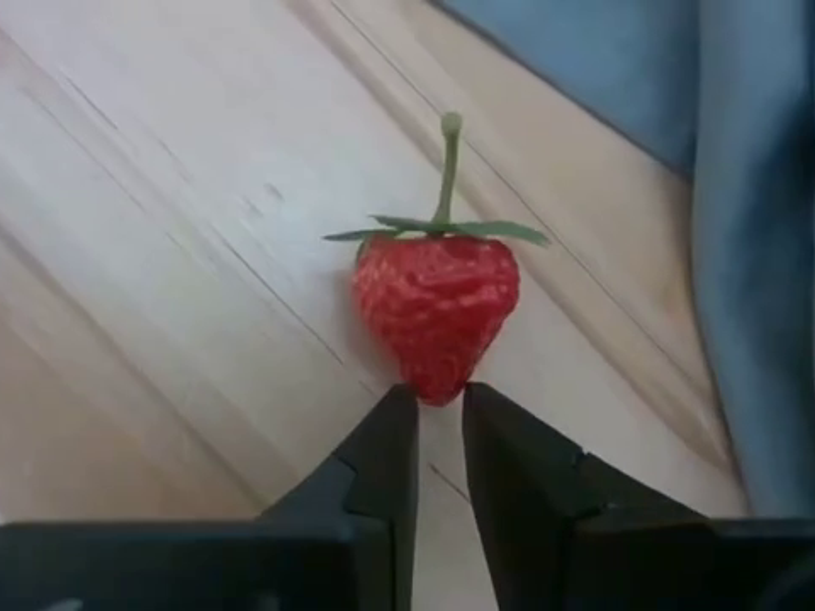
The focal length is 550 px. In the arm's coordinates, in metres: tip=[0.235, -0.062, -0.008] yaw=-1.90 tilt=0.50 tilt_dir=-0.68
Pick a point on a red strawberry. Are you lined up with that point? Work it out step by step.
Red strawberry: at (435, 306)
Spot straight below the gripper: (441, 404)
Error right in the image ~ -0.004 m
Error up in the image ~ 0.019 m
Image right, in the arm's axes = (cos(yaw), sin(yaw)) = (cos(-1.90), sin(-1.90)) = (-0.323, -0.946)
Image up, in the arm's axes = (-sin(yaw), cos(yaw)) = (0.946, -0.323)
Move = error right * image right + error up * image up = -0.004 * (-0.323, -0.946) + 0.019 * (0.946, -0.323) = (0.019, -0.002) m
Target = tip + move = (0.235, -0.062) + (0.019, -0.002) = (0.254, -0.064) m
Distance to move = sqrt(0.019**2 + (-0.002)**2) = 0.019 m
Lined up (within 0.02 m)? 0.019 < 0.02, so yes
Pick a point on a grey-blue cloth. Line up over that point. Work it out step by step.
Grey-blue cloth: at (810, 238)
Spot straight below the gripper: (441, 404)
Error right in the image ~ 0.087 m
Error up in the image ~ 0.037 m
Image right, in the arm's axes = (cos(yaw), sin(yaw)) = (cos(-1.90), sin(-1.90)) = (-0.323, -0.946)
Image up, in the arm's axes = (-sin(yaw), cos(yaw)) = (0.946, -0.323)
Move = error right * image right + error up * image up = 0.087 * (-0.323, -0.946) + 0.037 * (0.946, -0.323) = (0.007, -0.094) m
Target = tip + move = (0.235, -0.062) + (0.007, -0.094) = (0.242, -0.156) m
Distance to move = sqrt(0.007**2 + (-0.094)**2) = 0.094 m
Lined up before moving (within 0.02 m)? 0.094 >= 0.02, so no
